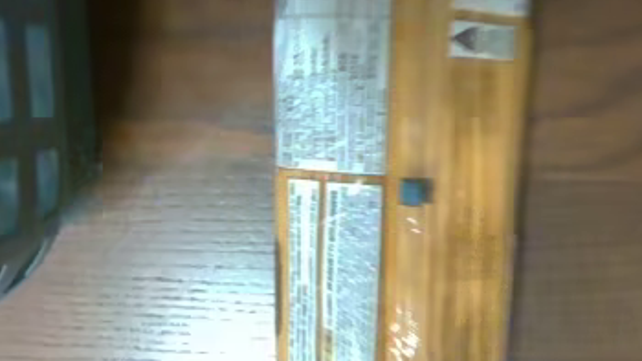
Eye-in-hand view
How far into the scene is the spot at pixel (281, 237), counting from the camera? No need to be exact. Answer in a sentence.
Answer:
The range from the camera to the spot at pixel (281, 237) is 203 mm.
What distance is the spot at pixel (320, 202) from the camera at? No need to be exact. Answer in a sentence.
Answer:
From the viewpoint of this photo, the spot at pixel (320, 202) is 192 mm away.
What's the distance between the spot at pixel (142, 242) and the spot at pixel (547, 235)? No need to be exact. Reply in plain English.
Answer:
Straight-line distance, the spot at pixel (142, 242) to the spot at pixel (547, 235): 158 mm.
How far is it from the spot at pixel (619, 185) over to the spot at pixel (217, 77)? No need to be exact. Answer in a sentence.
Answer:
The Euclidean distance from the spot at pixel (619, 185) to the spot at pixel (217, 77) measures 154 mm.
